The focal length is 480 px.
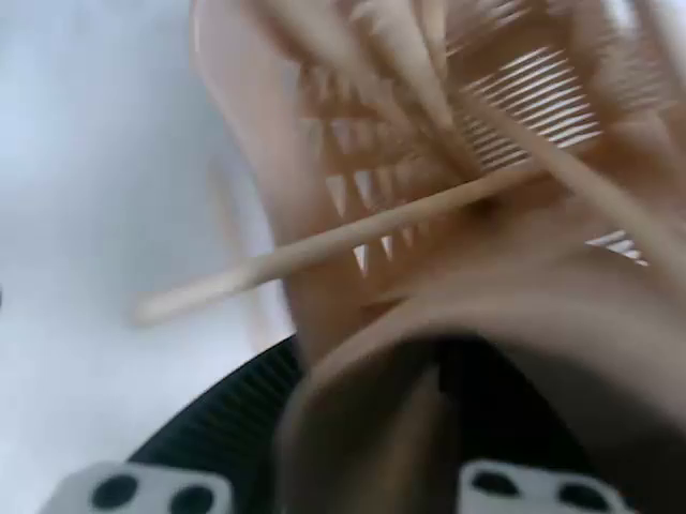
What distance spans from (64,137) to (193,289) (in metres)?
0.084

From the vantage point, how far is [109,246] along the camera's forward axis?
0.210 metres

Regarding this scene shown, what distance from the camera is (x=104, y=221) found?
209 millimetres

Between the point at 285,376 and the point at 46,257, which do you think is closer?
the point at 285,376

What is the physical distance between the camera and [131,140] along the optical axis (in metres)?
0.210

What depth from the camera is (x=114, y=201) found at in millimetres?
210

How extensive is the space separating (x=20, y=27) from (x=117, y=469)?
21.0 cm

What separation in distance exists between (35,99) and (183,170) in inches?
2.65

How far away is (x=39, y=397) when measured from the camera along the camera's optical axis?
8.20 inches

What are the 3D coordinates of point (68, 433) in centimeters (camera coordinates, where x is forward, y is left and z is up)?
(21.0, 12.3, -7.6)

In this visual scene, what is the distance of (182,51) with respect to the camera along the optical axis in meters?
0.213

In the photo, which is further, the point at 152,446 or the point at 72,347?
the point at 72,347

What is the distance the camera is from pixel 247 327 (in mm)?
218

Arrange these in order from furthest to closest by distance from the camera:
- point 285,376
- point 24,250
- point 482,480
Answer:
point 24,250 → point 285,376 → point 482,480

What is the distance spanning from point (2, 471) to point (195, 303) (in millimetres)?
109

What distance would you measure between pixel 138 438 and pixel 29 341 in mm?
63

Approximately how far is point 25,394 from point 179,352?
6.7 centimetres

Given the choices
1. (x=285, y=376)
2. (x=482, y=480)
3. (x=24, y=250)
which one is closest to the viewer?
(x=482, y=480)

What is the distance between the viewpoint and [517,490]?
72 millimetres

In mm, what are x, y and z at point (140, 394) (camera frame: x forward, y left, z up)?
(213, 93, -60)

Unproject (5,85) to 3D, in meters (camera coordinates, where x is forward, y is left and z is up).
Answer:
(0.203, 0.147, 0.073)

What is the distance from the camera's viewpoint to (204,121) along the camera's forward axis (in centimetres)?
21.5

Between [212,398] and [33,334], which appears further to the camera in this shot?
[33,334]
